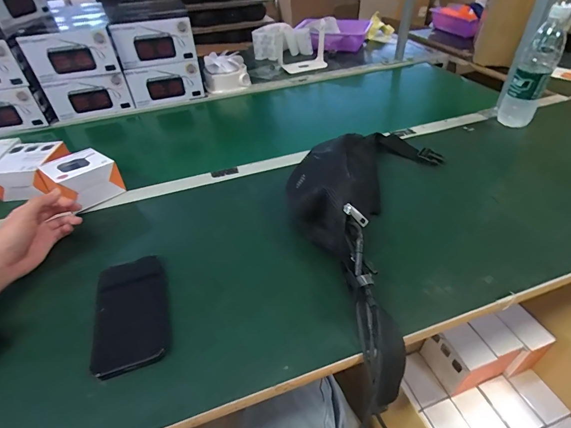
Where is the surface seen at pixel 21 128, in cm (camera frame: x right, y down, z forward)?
(-66.1, -21.5, 81.6)

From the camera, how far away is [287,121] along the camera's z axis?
1.081 metres

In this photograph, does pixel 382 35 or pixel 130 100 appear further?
pixel 382 35

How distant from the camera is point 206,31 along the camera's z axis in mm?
1478

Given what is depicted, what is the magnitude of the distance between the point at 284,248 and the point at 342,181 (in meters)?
0.151

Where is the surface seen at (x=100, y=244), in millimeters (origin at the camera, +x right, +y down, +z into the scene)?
(-287, 47, 507)

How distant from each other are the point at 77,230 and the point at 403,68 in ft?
3.310

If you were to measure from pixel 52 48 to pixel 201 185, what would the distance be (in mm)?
514

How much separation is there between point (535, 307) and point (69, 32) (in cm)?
115.8

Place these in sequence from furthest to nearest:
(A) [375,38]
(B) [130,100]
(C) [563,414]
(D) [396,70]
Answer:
(A) [375,38] → (D) [396,70] → (B) [130,100] → (C) [563,414]

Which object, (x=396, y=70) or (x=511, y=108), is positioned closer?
(x=511, y=108)

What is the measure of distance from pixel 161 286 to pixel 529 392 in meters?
0.699

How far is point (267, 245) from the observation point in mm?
542

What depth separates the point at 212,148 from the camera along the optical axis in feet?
3.328

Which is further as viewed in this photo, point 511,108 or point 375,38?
point 375,38

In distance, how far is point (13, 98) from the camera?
2.540ft

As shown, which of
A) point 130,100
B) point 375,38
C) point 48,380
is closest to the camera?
point 48,380

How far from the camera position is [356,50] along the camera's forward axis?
45.37 inches

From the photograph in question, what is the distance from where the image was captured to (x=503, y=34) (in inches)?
36.18

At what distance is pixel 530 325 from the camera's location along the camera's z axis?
616mm

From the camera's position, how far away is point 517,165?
24.91 inches

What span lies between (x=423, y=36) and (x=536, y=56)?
2.731 feet

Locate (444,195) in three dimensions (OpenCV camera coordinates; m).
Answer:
(0.285, -0.034, 0.588)
